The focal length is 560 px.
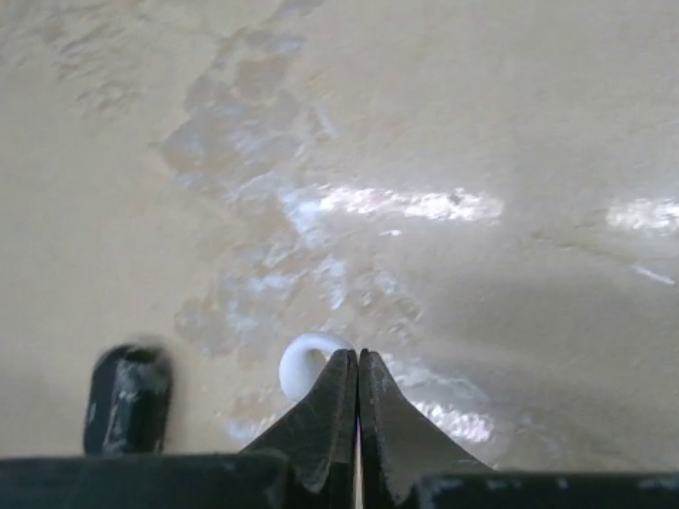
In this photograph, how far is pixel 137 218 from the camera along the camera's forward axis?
0.288 m

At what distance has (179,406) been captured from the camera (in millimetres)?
266

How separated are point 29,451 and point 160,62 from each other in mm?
235

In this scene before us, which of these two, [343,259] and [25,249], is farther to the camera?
[25,249]

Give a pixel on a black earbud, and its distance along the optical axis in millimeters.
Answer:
[129, 398], 252 millimeters

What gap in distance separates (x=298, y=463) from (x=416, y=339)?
13.4cm

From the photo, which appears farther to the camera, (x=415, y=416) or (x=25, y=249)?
(x=25, y=249)

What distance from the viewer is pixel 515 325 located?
7.29 inches

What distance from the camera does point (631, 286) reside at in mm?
167

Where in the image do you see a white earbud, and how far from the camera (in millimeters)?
[308,362], 153 millimeters

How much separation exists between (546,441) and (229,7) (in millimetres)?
224

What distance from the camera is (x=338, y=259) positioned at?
0.224m

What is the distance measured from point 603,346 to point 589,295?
17 millimetres

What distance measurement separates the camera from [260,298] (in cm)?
24.3

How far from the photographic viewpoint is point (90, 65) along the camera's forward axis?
0.314 m

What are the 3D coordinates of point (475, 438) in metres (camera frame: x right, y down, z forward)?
(0.047, 0.064, 0.190)

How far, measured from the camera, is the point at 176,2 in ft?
0.921

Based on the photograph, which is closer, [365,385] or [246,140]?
[365,385]

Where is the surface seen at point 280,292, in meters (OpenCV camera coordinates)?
(-0.024, 0.016, 0.238)
